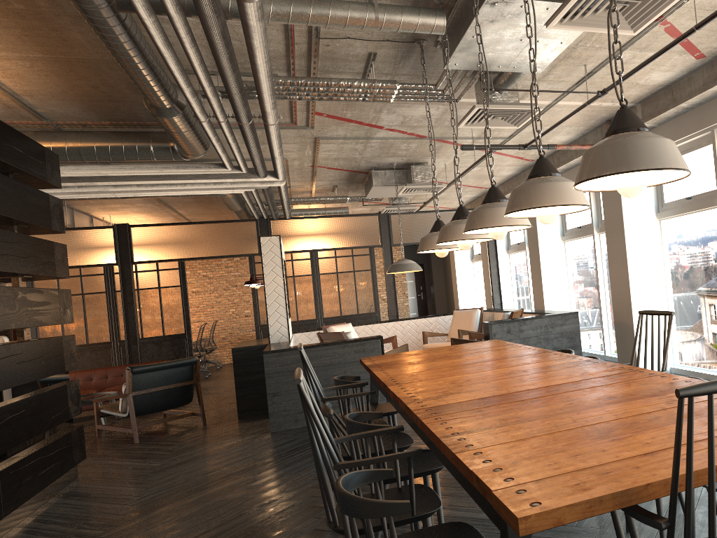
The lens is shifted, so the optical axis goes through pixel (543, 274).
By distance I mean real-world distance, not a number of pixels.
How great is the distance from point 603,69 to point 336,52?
7.47 ft

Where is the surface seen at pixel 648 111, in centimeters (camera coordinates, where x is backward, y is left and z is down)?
(-635, -114, -178)

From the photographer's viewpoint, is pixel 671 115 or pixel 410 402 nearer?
pixel 410 402

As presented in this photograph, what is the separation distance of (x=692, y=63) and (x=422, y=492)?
4.47m

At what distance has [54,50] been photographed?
12.6 ft

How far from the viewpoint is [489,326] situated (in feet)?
22.2

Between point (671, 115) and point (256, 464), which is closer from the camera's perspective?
point (256, 464)

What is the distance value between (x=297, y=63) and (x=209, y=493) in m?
3.21

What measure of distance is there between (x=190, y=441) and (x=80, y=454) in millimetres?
1038

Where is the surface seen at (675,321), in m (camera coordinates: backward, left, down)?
(-6.98, -1.58, 0.56)

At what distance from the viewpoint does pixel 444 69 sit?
4218 mm

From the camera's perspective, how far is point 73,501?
4260 mm

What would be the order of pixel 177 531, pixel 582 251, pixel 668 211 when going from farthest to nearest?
1. pixel 582 251
2. pixel 668 211
3. pixel 177 531

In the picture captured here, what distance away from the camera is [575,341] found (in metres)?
7.19

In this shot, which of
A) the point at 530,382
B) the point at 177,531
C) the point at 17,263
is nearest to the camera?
the point at 530,382

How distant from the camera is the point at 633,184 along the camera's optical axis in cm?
175

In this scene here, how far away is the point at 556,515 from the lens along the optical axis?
1.26m

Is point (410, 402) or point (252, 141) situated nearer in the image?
point (410, 402)

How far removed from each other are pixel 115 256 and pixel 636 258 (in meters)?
7.90

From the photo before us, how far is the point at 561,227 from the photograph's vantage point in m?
9.64

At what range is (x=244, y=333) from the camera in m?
13.8

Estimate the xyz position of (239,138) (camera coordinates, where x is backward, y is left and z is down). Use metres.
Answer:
(-6.26, 3.27, -1.47)

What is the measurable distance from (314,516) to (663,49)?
3.75 metres
